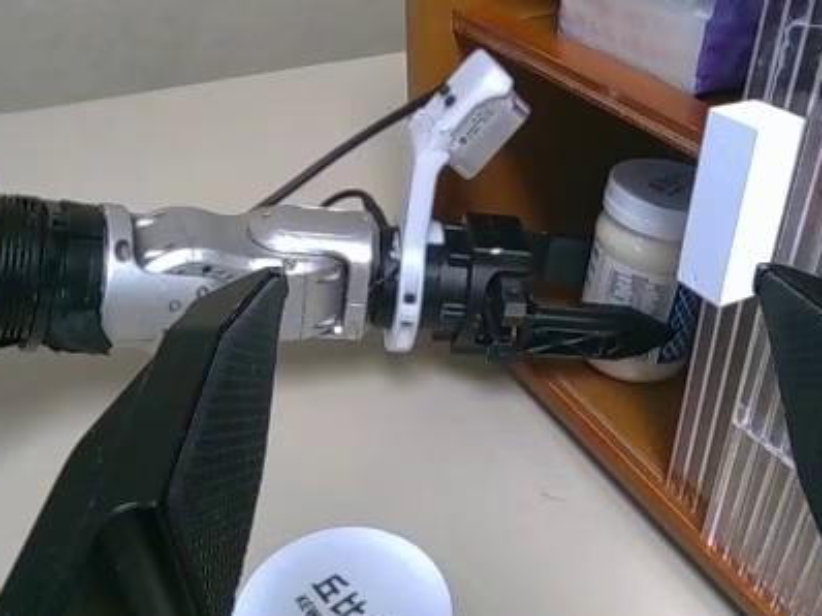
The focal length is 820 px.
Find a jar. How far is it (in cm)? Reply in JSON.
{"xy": [647, 191], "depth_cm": 32.1}
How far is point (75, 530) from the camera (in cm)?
6.5
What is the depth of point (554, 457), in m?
0.331
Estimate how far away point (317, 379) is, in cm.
37.0
